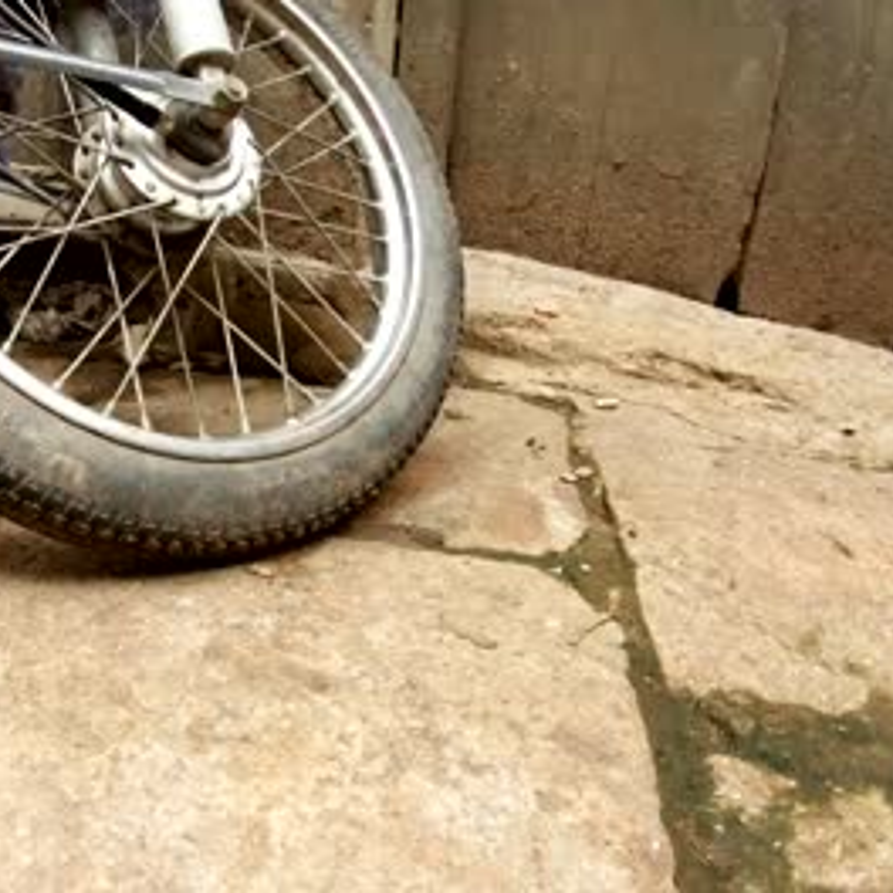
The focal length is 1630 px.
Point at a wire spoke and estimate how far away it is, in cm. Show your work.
Pixel: (164, 312)
Opposite edges: (106, 414), (218, 218)
Size in pixels = √((218 − 106)² + (414 − 218)²) = 226 px
Real size ≈ 16.8 cm
Depth = focal length × real size ÷ size in pixels = 1630 × 16.8 ÷ 226 = 121.2 cm
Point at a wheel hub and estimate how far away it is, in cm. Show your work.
Pixel: (164, 174)
Opposite edges: (76, 157), (258, 191)
Size in pixels = √((258 − 76)² + (191 − 157)²) = 185 px
Real size ≈ 13.8 cm
Depth = focal length × real size ÷ size in pixels = 1630 × 13.8 ÷ 185 = 121.6 cm
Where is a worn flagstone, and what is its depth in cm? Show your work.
Pixel: (488, 482)
Opposite edges: (360, 522), (593, 471)
Size in pixels = √((593 − 360)² + (522 − 471)²) = 239 px
Real size ≈ 18.4 cm
Depth = focal length × real size ÷ size in pixels = 1630 × 18.4 ÷ 239 = 125.5 cm
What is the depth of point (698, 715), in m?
0.99
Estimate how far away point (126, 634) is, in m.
1.03
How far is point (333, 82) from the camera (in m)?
1.36
